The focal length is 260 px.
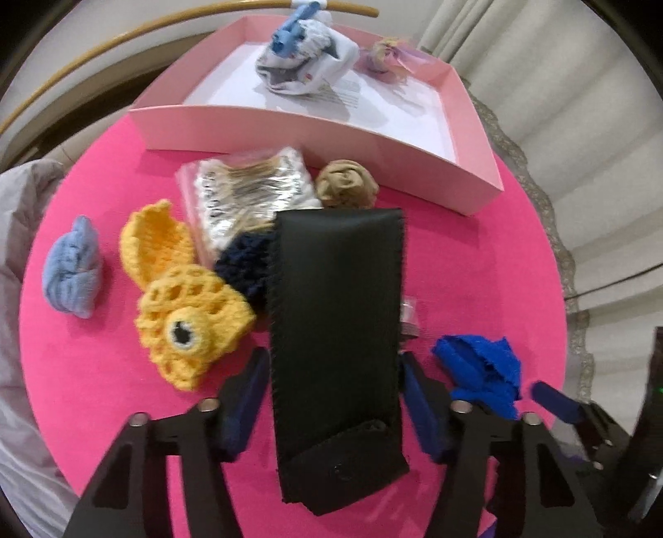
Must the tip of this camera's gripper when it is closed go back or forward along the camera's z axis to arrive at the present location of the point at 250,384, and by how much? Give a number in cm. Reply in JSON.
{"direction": "back", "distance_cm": 4.1}

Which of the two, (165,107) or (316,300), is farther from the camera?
(165,107)

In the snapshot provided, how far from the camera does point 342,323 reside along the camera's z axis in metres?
0.092

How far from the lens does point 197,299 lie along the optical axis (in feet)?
0.436

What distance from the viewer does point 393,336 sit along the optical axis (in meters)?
0.098

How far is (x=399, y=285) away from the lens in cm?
10.0

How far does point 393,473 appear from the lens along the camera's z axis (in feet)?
0.295

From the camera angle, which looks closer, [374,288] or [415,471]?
[374,288]

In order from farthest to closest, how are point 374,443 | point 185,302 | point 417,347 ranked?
point 417,347
point 185,302
point 374,443

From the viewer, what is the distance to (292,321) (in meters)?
0.090

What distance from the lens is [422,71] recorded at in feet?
0.965

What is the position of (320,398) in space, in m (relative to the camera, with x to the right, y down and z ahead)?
(-0.003, 0.045, 0.090)

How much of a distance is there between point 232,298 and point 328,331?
0.243ft

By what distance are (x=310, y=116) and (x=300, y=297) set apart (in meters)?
0.145

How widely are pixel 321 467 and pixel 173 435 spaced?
0.192 ft

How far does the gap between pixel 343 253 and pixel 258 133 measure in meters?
0.156

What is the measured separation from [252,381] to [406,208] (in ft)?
0.680

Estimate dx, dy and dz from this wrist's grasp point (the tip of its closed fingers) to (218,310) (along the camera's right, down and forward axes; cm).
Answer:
(-6.3, -1.7, 0.8)

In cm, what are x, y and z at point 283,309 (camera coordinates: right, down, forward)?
(-1.6, 1.1, 9.0)

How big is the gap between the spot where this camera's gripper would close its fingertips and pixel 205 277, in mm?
80

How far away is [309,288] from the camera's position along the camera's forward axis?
9.0cm

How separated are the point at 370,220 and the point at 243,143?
0.541 ft

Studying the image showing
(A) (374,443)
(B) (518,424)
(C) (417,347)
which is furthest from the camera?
(C) (417,347)

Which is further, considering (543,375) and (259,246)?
(543,375)

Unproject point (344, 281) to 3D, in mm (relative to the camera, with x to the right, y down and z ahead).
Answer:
(5, 1, 91)

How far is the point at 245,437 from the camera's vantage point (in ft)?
0.246

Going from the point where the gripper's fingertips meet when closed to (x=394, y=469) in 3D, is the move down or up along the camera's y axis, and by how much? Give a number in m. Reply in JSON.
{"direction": "down", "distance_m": 0.050}
